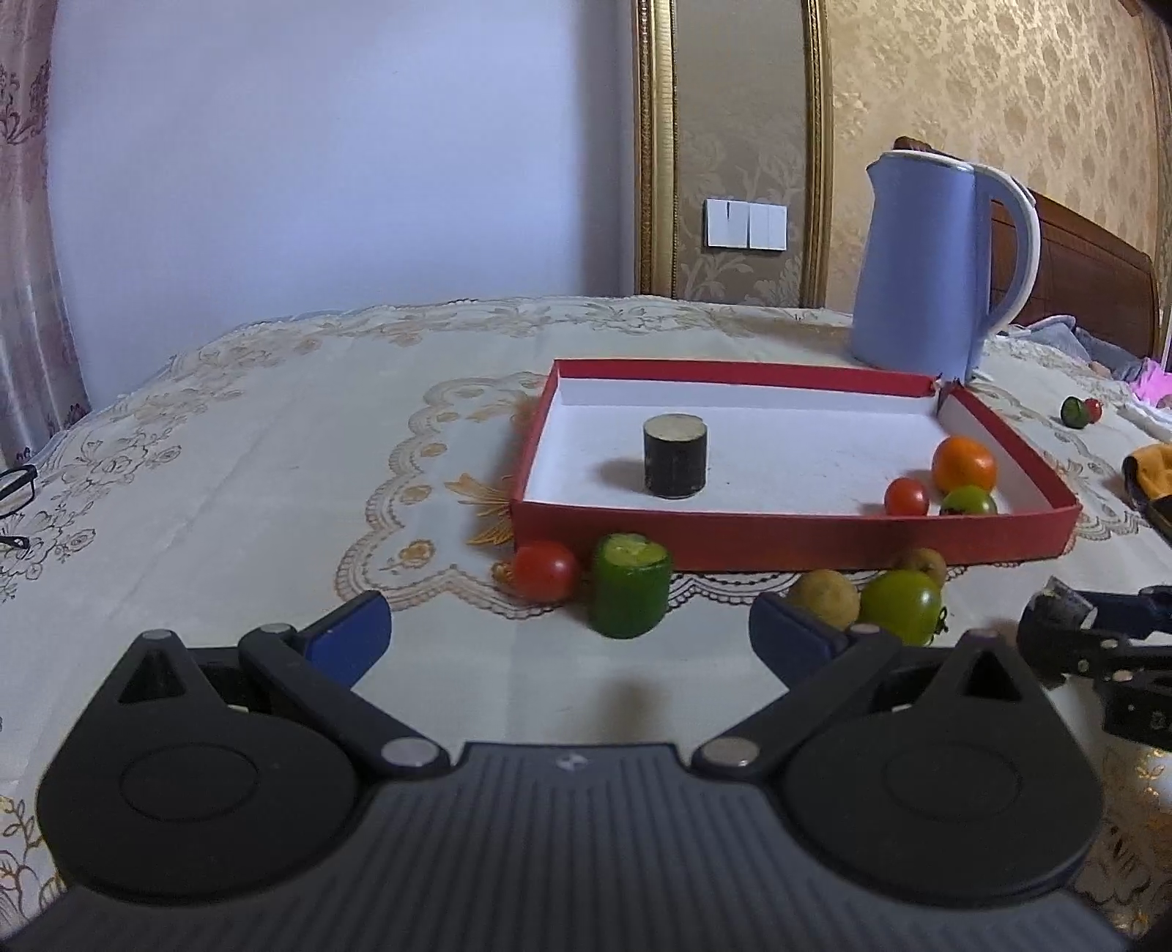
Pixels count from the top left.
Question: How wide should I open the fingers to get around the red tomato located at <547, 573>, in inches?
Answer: 1.1

